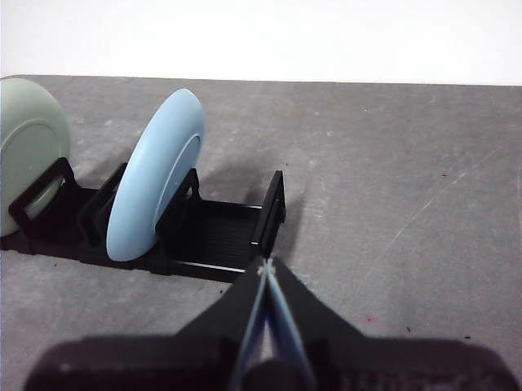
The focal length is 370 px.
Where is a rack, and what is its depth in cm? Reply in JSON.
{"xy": [209, 239], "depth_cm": 45.7}
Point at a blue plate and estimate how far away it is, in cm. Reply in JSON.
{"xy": [165, 152], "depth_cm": 32.5}
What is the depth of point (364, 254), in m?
0.427
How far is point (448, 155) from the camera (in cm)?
54.8
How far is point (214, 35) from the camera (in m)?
0.760
